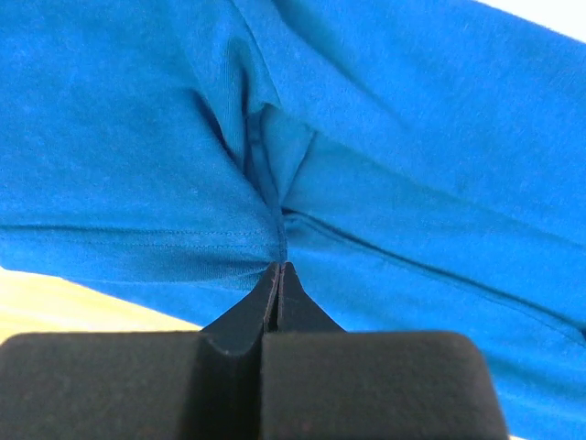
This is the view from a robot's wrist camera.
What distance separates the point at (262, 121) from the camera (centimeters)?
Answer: 16.7
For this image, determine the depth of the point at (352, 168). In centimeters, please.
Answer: 17.6
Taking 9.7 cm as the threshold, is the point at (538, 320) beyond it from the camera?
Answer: yes
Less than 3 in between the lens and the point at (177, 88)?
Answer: no
